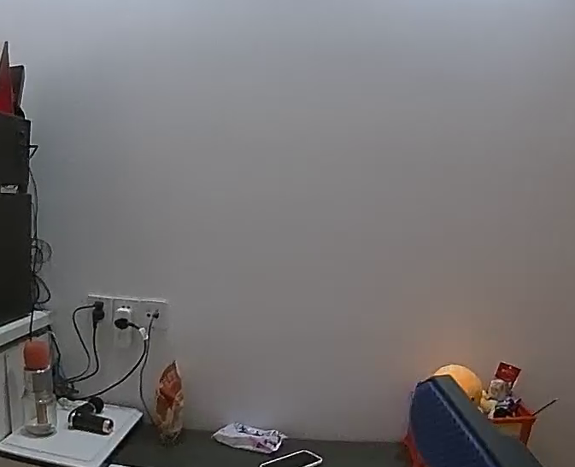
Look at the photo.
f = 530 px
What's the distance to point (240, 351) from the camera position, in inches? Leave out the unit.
59
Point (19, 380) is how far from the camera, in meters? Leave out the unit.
1.25
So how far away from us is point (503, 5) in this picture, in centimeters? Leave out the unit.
143
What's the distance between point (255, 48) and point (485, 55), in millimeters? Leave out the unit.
689
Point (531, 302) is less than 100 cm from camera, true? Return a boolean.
false
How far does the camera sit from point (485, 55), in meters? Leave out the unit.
1.43
